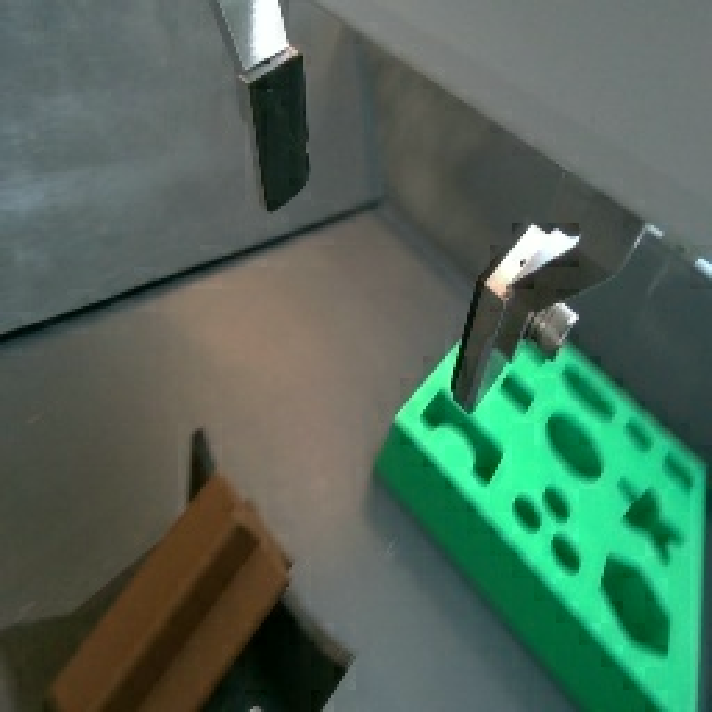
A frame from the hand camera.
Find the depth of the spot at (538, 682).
297 millimeters.
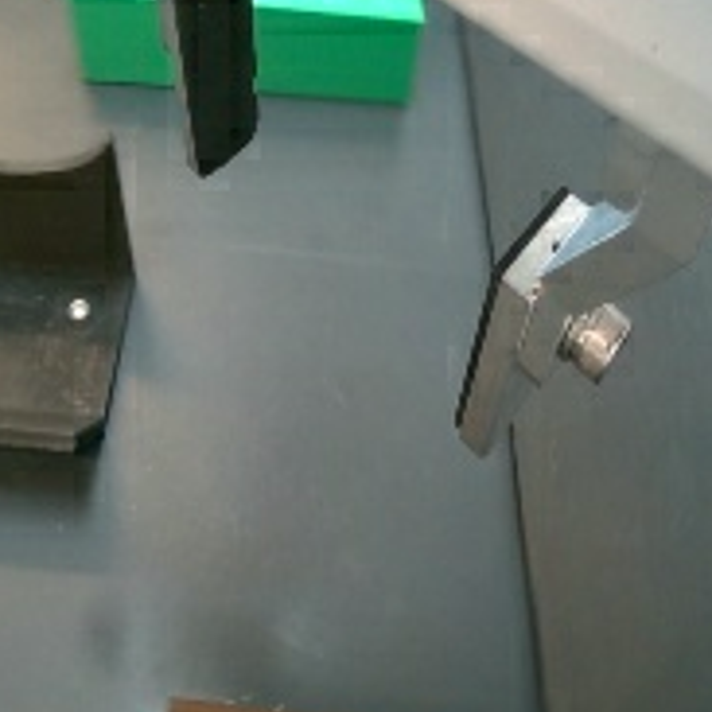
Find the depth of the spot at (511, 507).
303 millimeters.
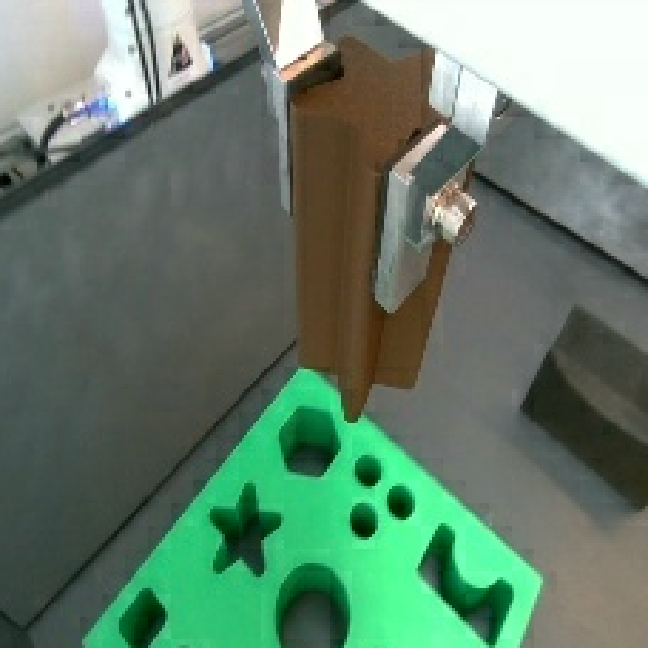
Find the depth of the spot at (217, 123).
436 millimeters.
